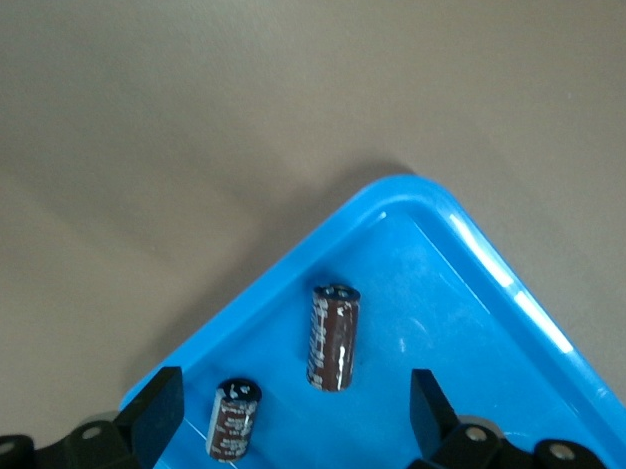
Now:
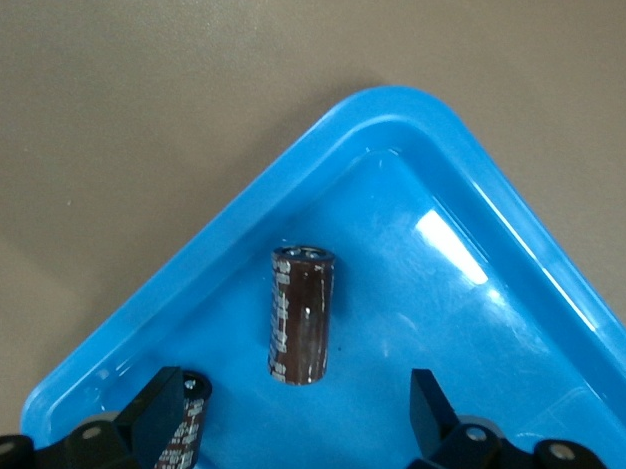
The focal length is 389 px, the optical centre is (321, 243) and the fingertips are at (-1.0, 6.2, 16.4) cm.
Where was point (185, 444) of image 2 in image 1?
[242, 436]
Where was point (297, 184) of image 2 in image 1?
[334, 244]
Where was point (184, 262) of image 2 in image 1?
[248, 300]
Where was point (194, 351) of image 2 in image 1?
[248, 364]
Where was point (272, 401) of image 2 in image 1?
[309, 404]
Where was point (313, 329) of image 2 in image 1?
[344, 350]
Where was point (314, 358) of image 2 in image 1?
[343, 371]
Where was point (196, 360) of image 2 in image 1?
[248, 371]
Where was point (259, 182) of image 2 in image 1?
[305, 243]
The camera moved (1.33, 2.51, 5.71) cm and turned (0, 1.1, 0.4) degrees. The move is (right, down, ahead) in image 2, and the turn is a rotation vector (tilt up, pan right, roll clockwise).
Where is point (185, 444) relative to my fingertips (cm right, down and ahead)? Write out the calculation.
Match in image 1: (242, 436)
Lens distortion: small
With the camera's turn undone = (242, 436) rotated by (0, -1.1, -0.4) degrees = (236, 437)
Parallax in x = 236 − 185 = 51 px
Pixels from centre = 236 − 321 = -85 px
Depth = (focal length × move right − pixels from centre × move ahead) ÷ parallax = (389 × 1.33 − (-85) × 5.71) ÷ 51 = (517.37 − (-485.35)) ÷ 51 = 1002.72 ÷ 51 = 19.7 cm
Right of the camera ≈ -6.9 cm
Down from the camera ≈ 10.4 cm
Offset = (right, down, depth) − fingertips = (-6.9, 10.4, 19.7) − (-1.0, 6.2, 16.4) = (-5.9, 4.2, 3.3) cm
Would closing now pinch that exact spot? no
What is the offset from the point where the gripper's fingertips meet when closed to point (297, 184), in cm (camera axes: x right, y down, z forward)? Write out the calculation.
Match in image 1: (334, 244)
Lens distortion: small
With the camera's turn undone = (334, 244) rotated by (0, -1.1, -0.4) degrees = (327, 244)
Parallax in y = 244 − 184 = 60 px
Pixels from centre = 244 − 243 = 1 px
Depth = (focal length × move down − pixels from centre × move ahead) ÷ parallax = (389 × 2.51 − 1 × 5.71) ÷ 60 = (976.39 − 5.71) ÷ 60 = 970.68 ÷ 60 = 16.2 cm
Right of the camera = (x − centre x) × depth ÷ focal length = (297 − 321) × 16.2 ÷ 389 = -1.0 cm
Down from the camera = (y − centre y) × depth ÷ focal length = (184 − 243) × 16.2 ÷ 389 = -2.5 cm
Offset = (right, down, depth) − fingertips = (-1.0, -2.5, 16.2) − (-1.0, 6.2, 16.4) = (0.0, -8.7, -0.2) cm
Would closing now pinch that exact spot? no
